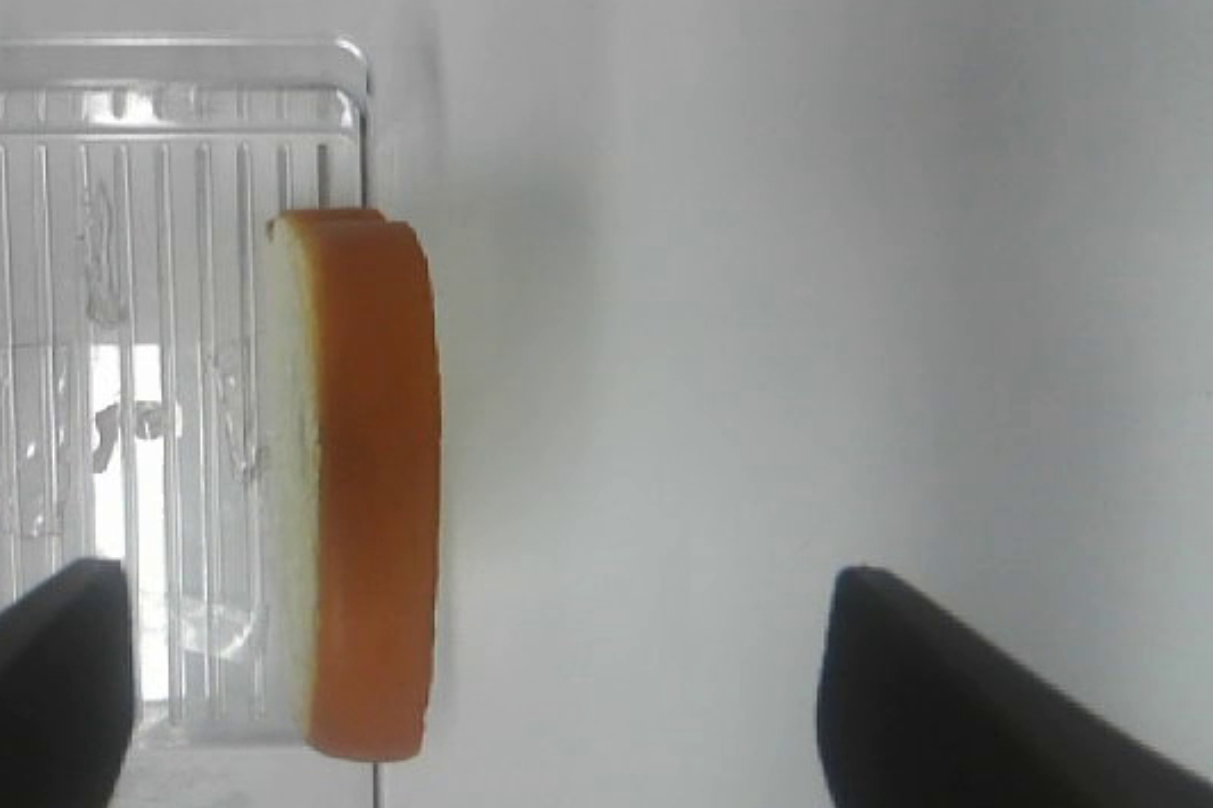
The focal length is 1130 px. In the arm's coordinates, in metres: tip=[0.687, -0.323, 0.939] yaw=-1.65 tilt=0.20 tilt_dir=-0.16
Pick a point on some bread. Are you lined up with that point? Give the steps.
Bread: at (351, 363)
Where the gripper would land: (458, 347)
Error right in the picture ≈ -0.019 m
Error up in the picture ≈ 0.021 m
Picture right, in the arm's axes = (cos(yaw), sin(yaw)) = (cos(-1.65), sin(-1.65)) = (-0.079, -0.997)
Picture up, in the arm's axes = (-sin(yaw), cos(yaw)) = (0.997, -0.079)
Move = error right · picture right + error up · picture up = -0.019 · (-0.079, -0.997) + 0.021 · (0.997, -0.079) = (0.022, 0.017) m
Goal = tip + move = (0.687, -0.323) + (0.022, 0.017) = (0.709, -0.306) m
Distance to move = √(0.022² + 0.017²) = 0.028 m
Lined up (within 0.02 m)? 0.028 ≥ 0.02, so no
